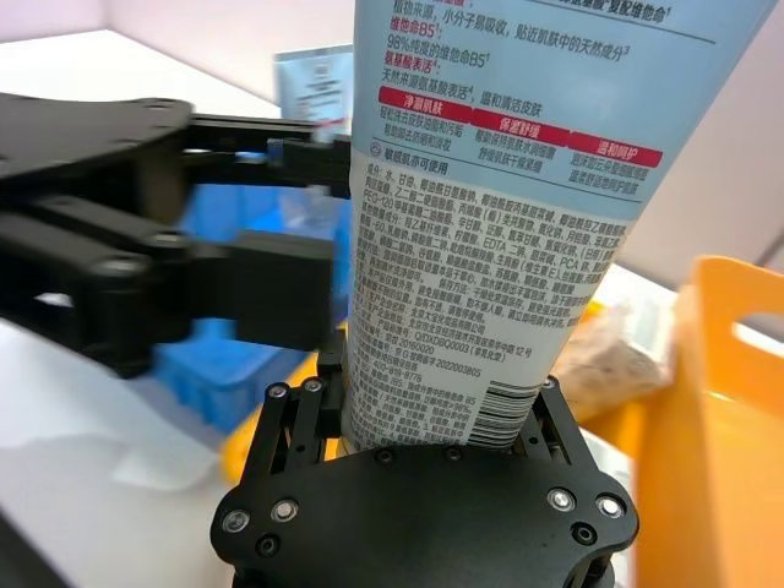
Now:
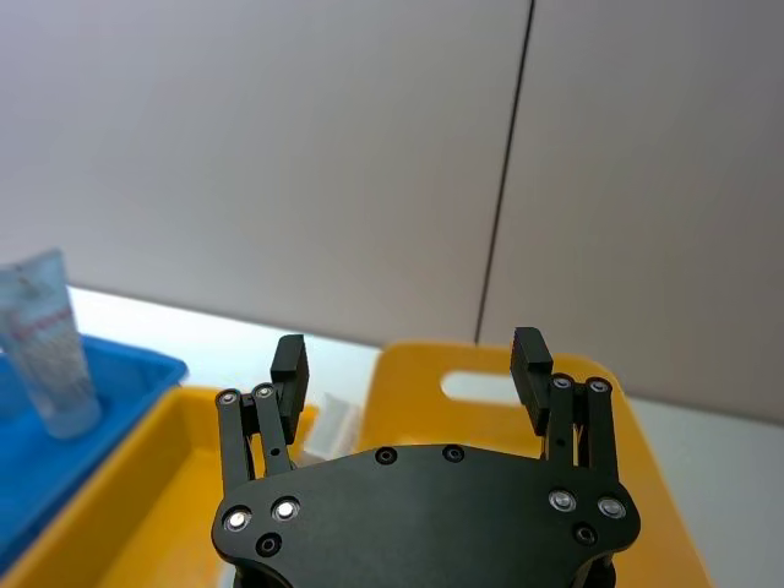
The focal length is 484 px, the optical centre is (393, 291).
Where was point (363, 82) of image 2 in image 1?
out of view
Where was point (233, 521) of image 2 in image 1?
on the gripper
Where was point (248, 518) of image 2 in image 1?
on the gripper
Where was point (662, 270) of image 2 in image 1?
out of view
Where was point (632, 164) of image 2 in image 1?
out of view
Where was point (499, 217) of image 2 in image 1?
out of view
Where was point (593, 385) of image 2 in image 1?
on the gripper
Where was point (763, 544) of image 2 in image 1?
out of view
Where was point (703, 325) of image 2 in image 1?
out of view
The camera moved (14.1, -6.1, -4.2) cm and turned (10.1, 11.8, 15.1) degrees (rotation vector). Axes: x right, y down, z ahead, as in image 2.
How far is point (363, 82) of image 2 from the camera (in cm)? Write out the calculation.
In image 1: out of view, so can't triangulate
Depth by eye ≈ 41.6 cm
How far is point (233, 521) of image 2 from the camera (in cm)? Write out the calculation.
In image 1: it moves with the camera, so can't triangulate
Depth by eye ≈ 10.6 cm
